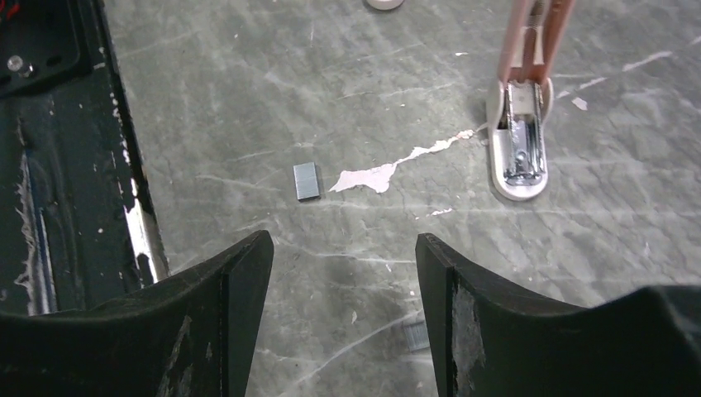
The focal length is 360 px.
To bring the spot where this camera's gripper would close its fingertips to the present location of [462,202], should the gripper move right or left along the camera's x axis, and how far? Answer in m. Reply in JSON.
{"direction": "right", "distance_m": 0.064}

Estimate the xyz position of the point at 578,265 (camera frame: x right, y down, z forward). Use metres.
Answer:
(0.115, 0.035, 0.184)

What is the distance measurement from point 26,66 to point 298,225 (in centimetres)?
21.2

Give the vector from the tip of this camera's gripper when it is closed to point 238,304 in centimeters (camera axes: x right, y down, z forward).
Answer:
(-3.0, 1.4, -4.0)

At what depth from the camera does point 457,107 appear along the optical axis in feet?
0.69

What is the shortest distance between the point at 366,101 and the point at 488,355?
174 millimetres

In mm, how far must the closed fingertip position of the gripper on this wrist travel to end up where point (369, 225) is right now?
51

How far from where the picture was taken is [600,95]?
0.673 feet

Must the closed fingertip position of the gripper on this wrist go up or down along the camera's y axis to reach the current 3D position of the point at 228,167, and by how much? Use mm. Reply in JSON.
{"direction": "up", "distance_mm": 36}

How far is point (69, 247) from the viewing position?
0.21 m

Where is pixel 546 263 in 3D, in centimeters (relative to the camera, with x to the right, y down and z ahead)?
(9.9, 3.5, 18.6)

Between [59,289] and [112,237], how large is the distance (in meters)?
0.04

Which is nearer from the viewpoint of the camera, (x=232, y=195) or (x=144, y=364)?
(x=144, y=364)

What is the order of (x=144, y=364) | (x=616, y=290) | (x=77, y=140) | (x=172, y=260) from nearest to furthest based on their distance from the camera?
1. (x=144, y=364)
2. (x=616, y=290)
3. (x=172, y=260)
4. (x=77, y=140)

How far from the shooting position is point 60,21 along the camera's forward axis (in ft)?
0.79

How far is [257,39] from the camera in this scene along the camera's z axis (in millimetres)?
235

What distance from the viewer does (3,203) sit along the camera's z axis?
213 millimetres

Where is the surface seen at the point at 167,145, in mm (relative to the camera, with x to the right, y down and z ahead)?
(-118, -32, 222)

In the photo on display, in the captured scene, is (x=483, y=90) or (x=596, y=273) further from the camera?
(x=483, y=90)

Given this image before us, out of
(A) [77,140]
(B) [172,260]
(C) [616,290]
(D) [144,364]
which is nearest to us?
(D) [144,364]

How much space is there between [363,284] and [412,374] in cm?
5.1

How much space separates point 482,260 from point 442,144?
0.07 meters

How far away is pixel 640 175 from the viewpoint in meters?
0.19

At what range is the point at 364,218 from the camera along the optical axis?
20.0cm

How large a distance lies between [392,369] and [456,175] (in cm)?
10.8

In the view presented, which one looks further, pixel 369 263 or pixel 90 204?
pixel 90 204

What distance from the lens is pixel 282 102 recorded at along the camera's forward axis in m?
0.22
